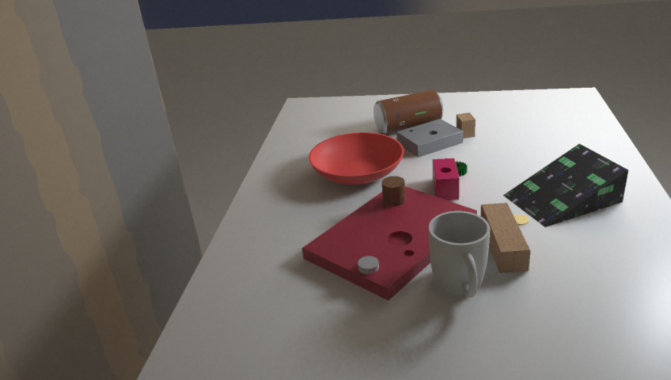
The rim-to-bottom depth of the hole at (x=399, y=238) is 0.7 centimetres.
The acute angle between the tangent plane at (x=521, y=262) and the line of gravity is 0°.
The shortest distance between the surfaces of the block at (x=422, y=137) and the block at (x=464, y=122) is 0.8 centimetres.
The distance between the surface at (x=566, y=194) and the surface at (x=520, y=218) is 7.8 centimetres.
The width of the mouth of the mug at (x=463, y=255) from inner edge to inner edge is 6.6 centimetres.
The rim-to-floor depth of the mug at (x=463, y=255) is 7.8 centimetres.
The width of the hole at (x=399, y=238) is 3.5 centimetres.
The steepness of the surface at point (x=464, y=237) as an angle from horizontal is 87°.
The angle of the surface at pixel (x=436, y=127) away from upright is 89°.
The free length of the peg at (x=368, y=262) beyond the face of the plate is 0.9 centimetres.
